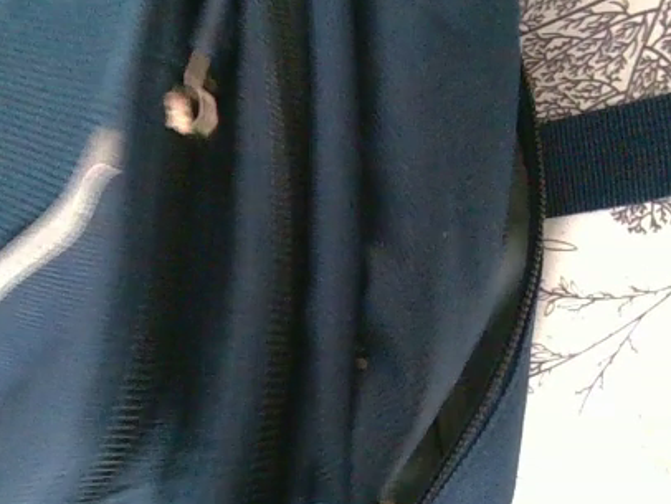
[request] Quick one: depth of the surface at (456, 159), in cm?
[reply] Looks like 11.6 cm.
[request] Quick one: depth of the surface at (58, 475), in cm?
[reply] Looks like 10.0 cm.
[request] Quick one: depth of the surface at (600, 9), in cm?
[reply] Looks like 16.3 cm.
